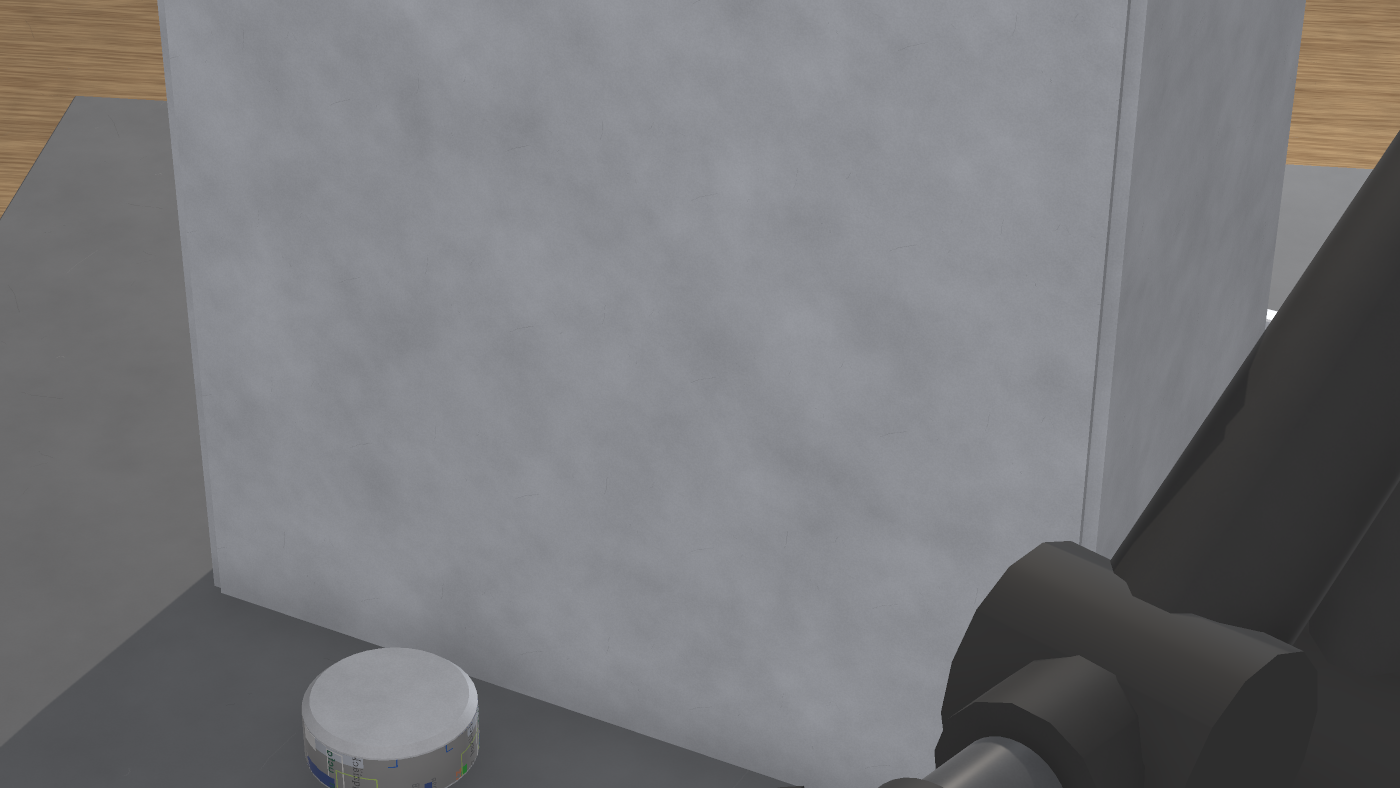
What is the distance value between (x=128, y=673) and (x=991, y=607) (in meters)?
0.618

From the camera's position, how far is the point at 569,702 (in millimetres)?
1526

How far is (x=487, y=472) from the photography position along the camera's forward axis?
58.05 inches

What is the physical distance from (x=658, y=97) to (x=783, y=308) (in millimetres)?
108

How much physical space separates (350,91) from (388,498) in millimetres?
223

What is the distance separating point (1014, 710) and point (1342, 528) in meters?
0.147

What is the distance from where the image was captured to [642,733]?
151.2 cm

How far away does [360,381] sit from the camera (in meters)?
1.485

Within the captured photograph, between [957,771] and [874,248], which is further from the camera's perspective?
[874,248]

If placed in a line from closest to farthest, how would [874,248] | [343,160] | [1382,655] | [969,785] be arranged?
[969,785]
[1382,655]
[874,248]
[343,160]

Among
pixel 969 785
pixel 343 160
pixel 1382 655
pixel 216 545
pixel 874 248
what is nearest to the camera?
pixel 969 785

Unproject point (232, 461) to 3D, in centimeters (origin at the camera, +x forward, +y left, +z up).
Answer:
(155.5, 23.7, -3.4)

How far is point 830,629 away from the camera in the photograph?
1.420m

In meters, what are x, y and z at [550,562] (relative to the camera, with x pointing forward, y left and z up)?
(1.484, 0.072, -0.082)

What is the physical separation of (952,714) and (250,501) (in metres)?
0.579

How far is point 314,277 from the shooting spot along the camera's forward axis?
1.465 m

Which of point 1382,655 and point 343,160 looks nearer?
point 1382,655

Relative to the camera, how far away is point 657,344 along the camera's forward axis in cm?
138.5

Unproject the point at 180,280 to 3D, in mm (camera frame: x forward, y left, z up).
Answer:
(1878, 318, 70)

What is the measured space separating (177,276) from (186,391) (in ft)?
0.436

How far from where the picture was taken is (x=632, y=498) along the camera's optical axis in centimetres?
143.9

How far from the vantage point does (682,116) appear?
4.319 ft
